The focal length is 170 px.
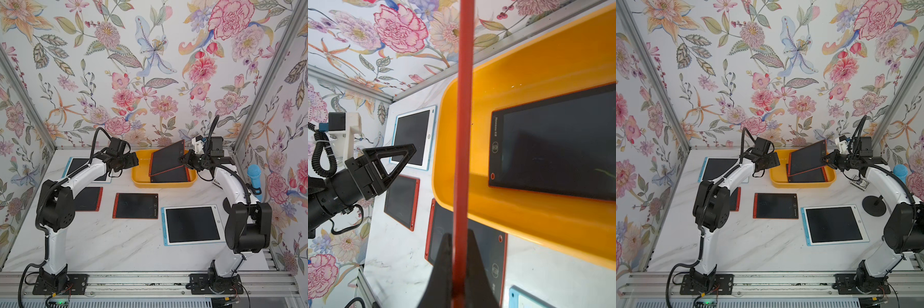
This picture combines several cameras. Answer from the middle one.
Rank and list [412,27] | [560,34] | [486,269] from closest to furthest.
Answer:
[560,34]
[486,269]
[412,27]

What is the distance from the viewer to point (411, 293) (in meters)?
0.479

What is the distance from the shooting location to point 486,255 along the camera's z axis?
0.331 meters

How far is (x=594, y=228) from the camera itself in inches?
8.91

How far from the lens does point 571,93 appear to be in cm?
26.1

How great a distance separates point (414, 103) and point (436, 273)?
62.0cm

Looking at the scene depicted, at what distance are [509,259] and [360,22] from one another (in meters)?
0.570

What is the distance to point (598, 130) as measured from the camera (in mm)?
234

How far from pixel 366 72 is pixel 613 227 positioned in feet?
2.474

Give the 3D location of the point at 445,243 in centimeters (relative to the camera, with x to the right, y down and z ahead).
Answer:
(-0.8, 3.9, 8.3)

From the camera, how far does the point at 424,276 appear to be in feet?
1.477

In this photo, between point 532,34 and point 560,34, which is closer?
point 560,34

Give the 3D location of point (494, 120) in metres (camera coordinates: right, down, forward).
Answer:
(0.064, -0.065, 0.348)

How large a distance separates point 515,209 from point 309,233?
1.042 ft

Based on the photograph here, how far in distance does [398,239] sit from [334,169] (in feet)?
1.313

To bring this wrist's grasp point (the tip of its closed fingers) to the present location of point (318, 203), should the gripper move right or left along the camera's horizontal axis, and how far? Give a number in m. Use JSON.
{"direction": "left", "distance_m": 0.195}

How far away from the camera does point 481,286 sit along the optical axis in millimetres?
63

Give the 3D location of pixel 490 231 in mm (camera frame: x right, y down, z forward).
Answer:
(52, 135, 333)

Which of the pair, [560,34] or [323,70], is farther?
[323,70]

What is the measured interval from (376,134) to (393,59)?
39.6 centimetres

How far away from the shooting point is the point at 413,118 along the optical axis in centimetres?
60.6

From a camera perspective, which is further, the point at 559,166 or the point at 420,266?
the point at 420,266

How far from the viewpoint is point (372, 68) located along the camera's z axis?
579mm

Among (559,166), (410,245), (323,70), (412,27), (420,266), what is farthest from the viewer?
(323,70)

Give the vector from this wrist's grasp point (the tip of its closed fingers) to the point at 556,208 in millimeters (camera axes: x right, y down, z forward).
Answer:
(140, 25, 162)

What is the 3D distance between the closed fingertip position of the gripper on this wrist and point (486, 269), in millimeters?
280

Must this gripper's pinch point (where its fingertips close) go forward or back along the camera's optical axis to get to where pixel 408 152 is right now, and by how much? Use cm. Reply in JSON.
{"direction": "forward", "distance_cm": 18.2}
